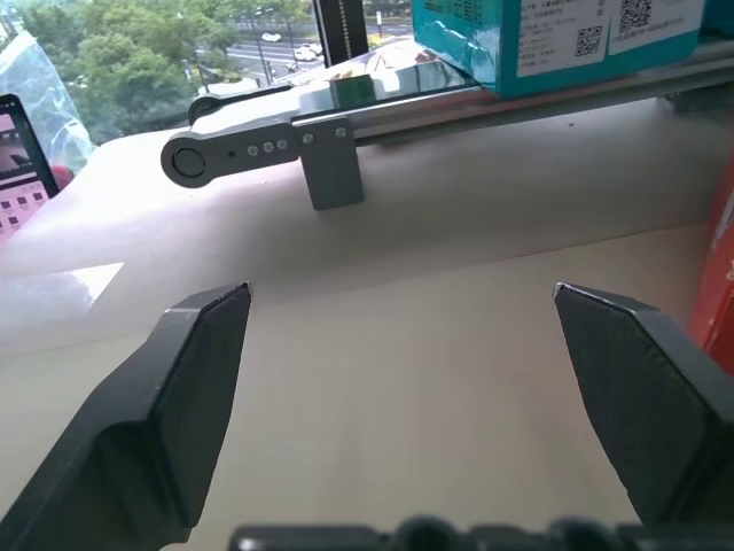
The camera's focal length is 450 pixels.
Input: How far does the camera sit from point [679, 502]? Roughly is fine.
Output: Approx. 66 mm
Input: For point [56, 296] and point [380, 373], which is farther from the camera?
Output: Point [56, 296]
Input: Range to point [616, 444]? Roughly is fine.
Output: Approx. 80 mm
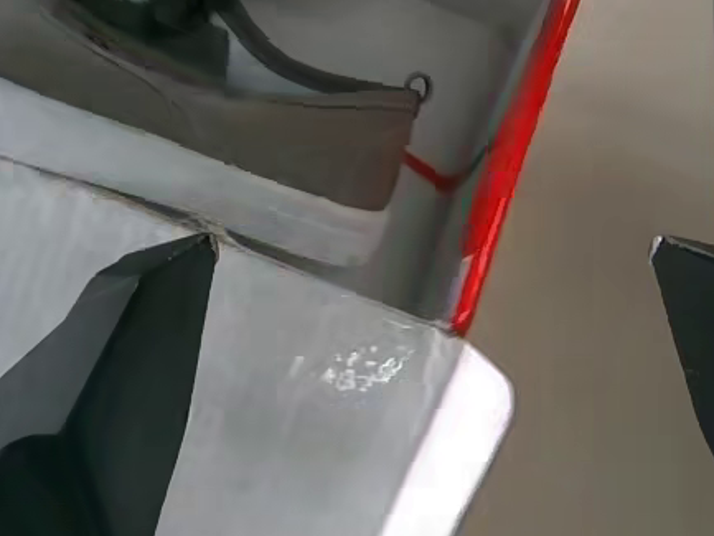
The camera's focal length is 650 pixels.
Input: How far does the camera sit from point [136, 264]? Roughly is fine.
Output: Approx. 84 mm
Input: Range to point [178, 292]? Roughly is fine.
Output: Approx. 87 mm
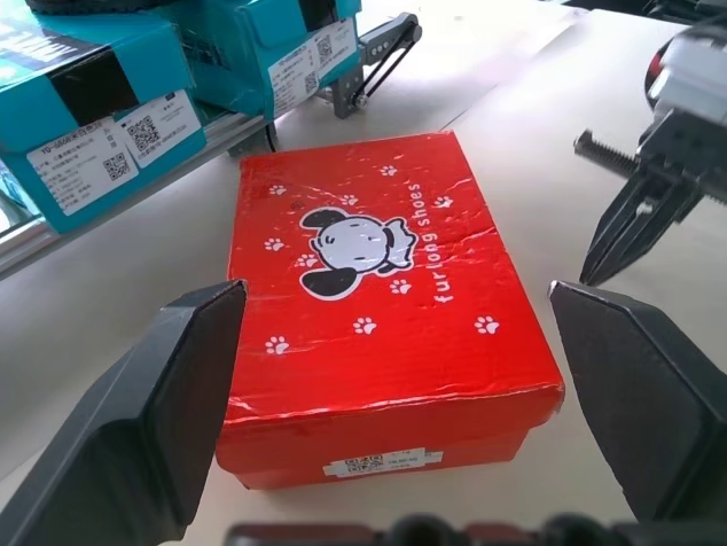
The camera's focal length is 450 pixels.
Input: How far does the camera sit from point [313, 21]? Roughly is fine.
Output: Approx. 354 mm
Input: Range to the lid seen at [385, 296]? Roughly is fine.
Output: Approx. 230 mm
